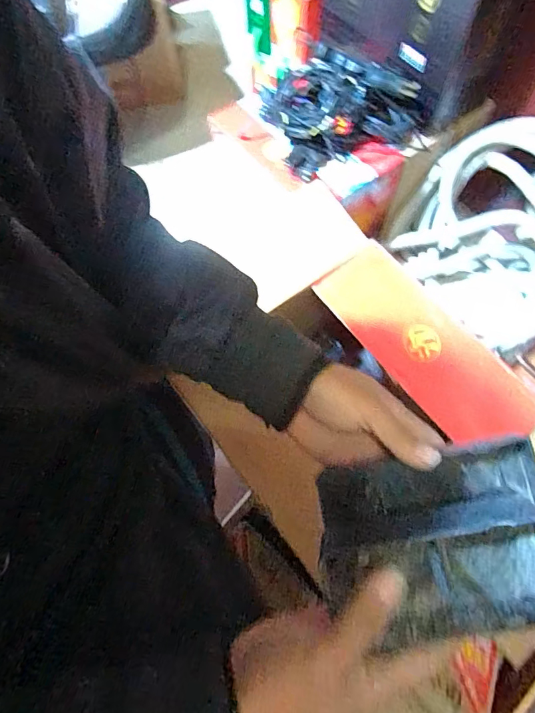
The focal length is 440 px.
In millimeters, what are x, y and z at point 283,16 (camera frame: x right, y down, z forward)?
(35, -779, 911)

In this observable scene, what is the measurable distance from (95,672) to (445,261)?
3.163 feet

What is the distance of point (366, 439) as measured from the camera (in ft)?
1.275

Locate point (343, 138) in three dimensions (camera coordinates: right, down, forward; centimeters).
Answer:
(14.8, -42.6, 79.8)

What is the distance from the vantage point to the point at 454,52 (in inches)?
26.84

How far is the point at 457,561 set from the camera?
32.6cm

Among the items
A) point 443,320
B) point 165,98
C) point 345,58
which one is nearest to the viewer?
point 443,320

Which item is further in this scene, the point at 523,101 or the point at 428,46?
the point at 523,101

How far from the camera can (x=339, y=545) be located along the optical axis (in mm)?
331

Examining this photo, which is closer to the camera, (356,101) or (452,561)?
(452,561)

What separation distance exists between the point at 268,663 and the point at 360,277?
0.557m

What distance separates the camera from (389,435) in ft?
1.108

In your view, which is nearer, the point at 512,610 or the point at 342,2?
the point at 512,610

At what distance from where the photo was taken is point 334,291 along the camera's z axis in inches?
28.64

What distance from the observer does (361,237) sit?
734mm

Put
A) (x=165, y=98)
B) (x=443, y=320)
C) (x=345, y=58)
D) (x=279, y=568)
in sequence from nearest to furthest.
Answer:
(x=279, y=568), (x=443, y=320), (x=345, y=58), (x=165, y=98)

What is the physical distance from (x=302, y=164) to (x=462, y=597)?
69.0cm

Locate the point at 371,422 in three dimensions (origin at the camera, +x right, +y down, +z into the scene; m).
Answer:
(0.080, 0.046, 0.341)

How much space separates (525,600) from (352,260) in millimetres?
528

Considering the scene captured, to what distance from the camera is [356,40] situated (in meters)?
0.832

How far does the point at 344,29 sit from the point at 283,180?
0.386m

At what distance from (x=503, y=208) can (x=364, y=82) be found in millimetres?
373

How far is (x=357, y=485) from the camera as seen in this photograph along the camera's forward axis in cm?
37.2
